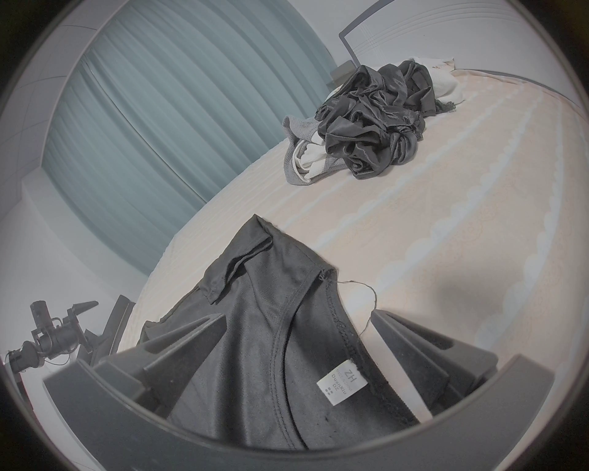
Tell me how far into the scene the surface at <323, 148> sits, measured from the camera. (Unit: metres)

approximately 0.233 m

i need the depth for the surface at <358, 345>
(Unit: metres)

approximately 0.088 m

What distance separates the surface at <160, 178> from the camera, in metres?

approximately 1.181 m

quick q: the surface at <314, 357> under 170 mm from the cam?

yes

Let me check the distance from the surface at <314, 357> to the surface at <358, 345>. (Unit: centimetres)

approximately 3.2 cm

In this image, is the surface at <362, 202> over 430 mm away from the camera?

no

